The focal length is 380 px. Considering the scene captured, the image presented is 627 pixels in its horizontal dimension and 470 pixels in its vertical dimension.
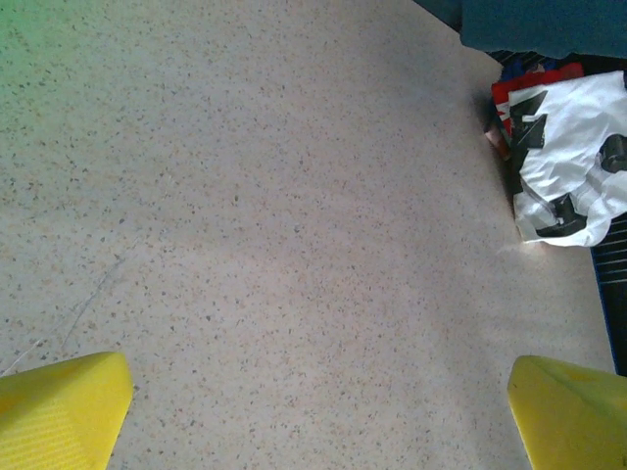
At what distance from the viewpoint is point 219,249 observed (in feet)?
1.03

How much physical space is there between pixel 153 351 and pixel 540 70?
0.73m

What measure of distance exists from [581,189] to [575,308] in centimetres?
21.2

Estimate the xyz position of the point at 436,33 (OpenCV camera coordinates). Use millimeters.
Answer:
(196, -320, 602)

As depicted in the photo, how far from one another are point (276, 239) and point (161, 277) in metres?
0.11

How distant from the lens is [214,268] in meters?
0.31

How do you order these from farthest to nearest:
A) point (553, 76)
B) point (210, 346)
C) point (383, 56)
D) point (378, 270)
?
1. point (553, 76)
2. point (383, 56)
3. point (378, 270)
4. point (210, 346)

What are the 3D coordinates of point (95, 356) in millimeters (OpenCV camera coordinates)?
(-50, 28, 86)

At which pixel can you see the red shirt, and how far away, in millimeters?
(534,83), 559 millimeters

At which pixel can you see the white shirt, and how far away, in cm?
(573, 162), 54.2 cm

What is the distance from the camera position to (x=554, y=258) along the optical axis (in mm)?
629

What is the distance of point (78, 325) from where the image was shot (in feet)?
0.81

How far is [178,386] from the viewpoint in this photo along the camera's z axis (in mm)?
272

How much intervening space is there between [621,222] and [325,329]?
2.249ft

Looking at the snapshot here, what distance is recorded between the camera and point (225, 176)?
33.4 centimetres

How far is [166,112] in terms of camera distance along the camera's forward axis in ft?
1.04

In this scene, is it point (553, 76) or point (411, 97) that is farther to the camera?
point (553, 76)

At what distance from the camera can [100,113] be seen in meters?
0.29

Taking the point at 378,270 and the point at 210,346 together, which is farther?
the point at 378,270
